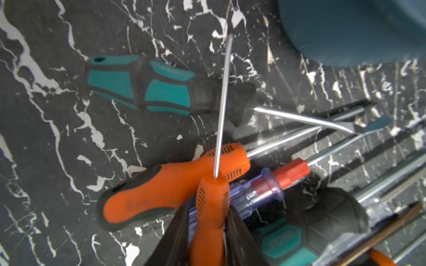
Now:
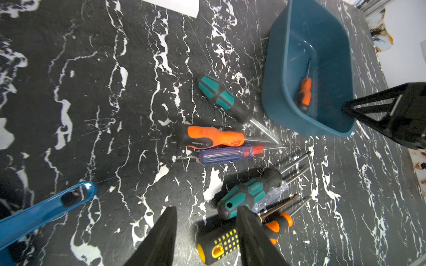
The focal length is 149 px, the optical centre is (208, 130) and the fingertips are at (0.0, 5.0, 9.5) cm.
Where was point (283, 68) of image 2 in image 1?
out of view
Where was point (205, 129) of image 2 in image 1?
[139, 193]
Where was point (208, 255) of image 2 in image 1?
out of view
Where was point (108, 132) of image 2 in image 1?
[38, 233]
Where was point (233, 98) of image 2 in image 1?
[185, 85]
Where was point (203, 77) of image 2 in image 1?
[87, 76]
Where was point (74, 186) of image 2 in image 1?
out of view
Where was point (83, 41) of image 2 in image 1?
out of view
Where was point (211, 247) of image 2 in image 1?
out of view
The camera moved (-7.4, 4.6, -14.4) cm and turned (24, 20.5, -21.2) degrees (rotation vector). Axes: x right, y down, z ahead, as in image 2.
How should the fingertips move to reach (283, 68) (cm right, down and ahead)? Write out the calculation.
Match in image 1: out of view, so can't triangulate
Depth ≈ 21.9 cm
Right of the camera ≈ 11.0 cm
Down from the camera ≈ -8.5 cm
Offset = (right, down, depth) − fingertips = (11.0, -8.5, 21.9) − (0.0, 5.0, 9.5) = (11.0, -13.5, 12.4) cm
Between the fingers? no
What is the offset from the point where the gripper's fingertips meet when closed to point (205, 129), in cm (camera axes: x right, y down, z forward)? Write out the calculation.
Match in image 1: (139, 193)
Lens distortion: small
Corrected for the turn = (139, 193) rotated by (-24, -20.5, 21.2) degrees = (-46, 265)
Disparity in x = -46 − 205 = -251 px
Pixels from centre = -46 − 208 = -254 px
Depth = (focal length × move right − pixels from centre × move ahead) ÷ disparity = (149 × (-7.4) − (-254) × (-14.4)) ÷ (-251) = (-1102.6 − 3657.6) ÷ (-251) = -4760.2 ÷ (-251) = 19.0 cm
Right of the camera = (x − centre x) × depth ÷ focal length = (205 − 208) × 19.0 ÷ 149 = -0.4 cm
Down from the camera = (y − centre y) × depth ÷ focal length = (129 − 130) × 19.0 ÷ 149 = -0.1 cm
Offset = (right, down, depth) − fingertips = (-0.4, -0.1, 19.0) − (0.0, 5.0, 9.5) = (-0.4, -5.1, 9.5) cm
Between the fingers? no
